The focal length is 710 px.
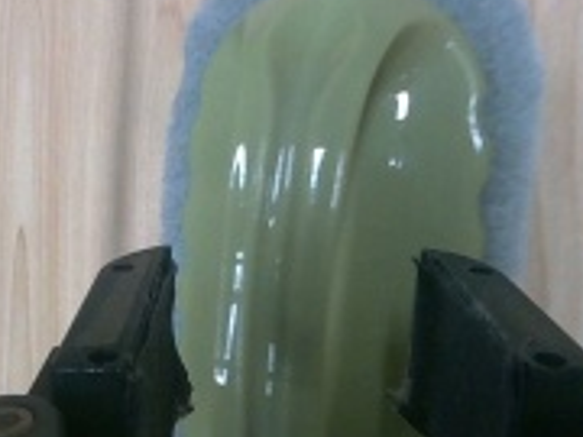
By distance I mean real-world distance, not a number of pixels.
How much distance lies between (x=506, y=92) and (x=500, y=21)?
0.014m

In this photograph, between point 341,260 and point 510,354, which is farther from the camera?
point 341,260

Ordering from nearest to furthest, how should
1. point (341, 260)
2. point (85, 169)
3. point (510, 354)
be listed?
point (510, 354)
point (341, 260)
point (85, 169)

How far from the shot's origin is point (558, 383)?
0.239 feet

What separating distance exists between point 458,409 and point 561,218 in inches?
3.77

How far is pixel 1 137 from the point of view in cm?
24.8

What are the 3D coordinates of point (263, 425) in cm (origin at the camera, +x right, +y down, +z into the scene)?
(-0.6, 4.1, 13.6)

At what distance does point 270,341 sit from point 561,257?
8.1cm

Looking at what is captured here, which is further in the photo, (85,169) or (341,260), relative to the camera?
(85,169)

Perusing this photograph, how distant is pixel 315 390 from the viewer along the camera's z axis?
0.124 metres

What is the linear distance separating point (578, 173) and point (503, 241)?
0.144ft

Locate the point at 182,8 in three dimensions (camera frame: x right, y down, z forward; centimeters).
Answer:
(-3.3, -6.3, 21.5)

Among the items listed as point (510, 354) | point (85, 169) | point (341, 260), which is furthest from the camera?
point (85, 169)

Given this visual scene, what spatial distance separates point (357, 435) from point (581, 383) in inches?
2.49

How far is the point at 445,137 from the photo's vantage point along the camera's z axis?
0.395 ft

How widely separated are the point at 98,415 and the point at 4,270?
0.645 feet

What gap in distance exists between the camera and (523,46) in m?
0.141

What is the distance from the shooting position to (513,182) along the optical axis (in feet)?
0.452

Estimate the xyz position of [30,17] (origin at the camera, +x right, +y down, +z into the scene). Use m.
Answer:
(-0.090, -0.069, 0.242)

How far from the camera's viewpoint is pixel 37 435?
6.5 centimetres

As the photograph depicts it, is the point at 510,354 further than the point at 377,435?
No

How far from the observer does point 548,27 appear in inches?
6.81

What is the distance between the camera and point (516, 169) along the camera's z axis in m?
0.139
